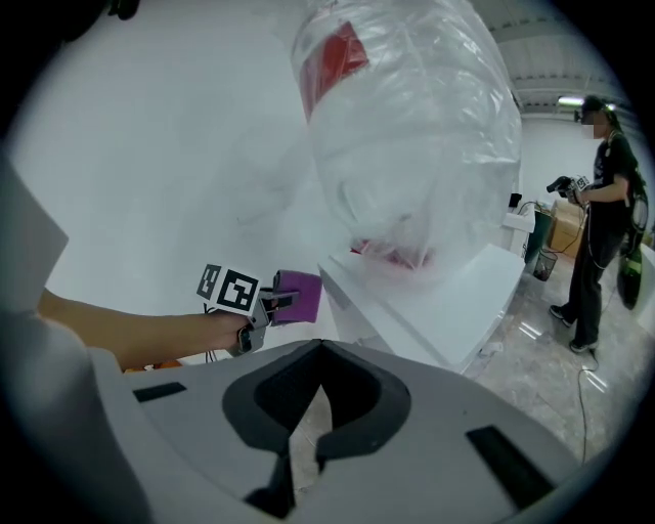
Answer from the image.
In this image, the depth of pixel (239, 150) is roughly 38 centimetres.
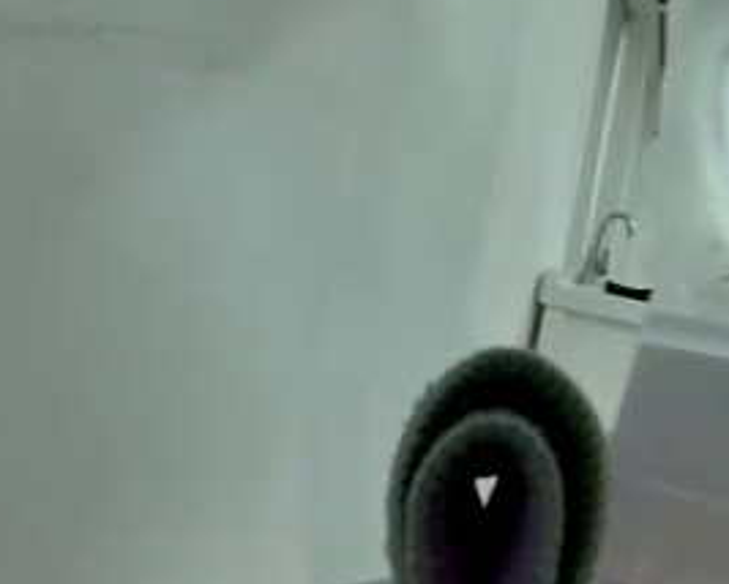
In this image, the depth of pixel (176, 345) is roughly 27 centimetres.
